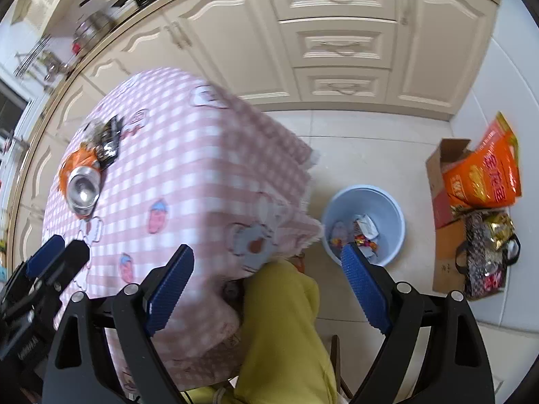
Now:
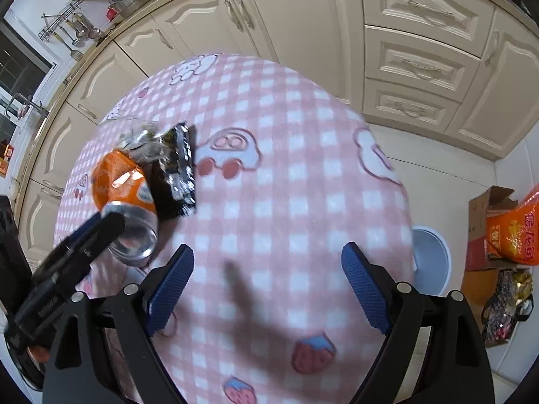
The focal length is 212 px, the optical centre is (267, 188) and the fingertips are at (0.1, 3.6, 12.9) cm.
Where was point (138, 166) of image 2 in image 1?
[90, 152]
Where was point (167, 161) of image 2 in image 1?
[107, 141]
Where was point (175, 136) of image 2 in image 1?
[111, 125]
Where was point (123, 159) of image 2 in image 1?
[81, 153]
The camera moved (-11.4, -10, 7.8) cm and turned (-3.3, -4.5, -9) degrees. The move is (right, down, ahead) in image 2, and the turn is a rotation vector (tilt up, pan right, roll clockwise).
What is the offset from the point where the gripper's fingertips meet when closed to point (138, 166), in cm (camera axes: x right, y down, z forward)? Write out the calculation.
Match in image 1: (90, 152)
Lens distortion: too large to triangulate
Depth ≈ 15.1 cm
Right of the camera ≈ -10.7 cm
Down from the camera ≈ -1.8 cm
Offset = (right, down, depth) − fingertips = (-10.7, -1.8, 15.1) − (0.1, 3.6, 12.9) = (-10.8, -5.4, 2.2) cm
Would closing now pinch that exact spot? no
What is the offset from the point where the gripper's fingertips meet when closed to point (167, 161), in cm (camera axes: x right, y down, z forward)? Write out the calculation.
Match in image 1: (107, 141)
Lens distortion: too large to triangulate
Depth ≈ 17.0 cm
Right of the camera ≈ -8.8 cm
Down from the camera ≈ -2.4 cm
Offset = (right, down, depth) − fingertips = (-8.8, -2.4, 17.0) − (0.1, 3.6, 12.9) = (-8.9, -6.0, 4.1) cm
Would closing now pinch that exact spot? no
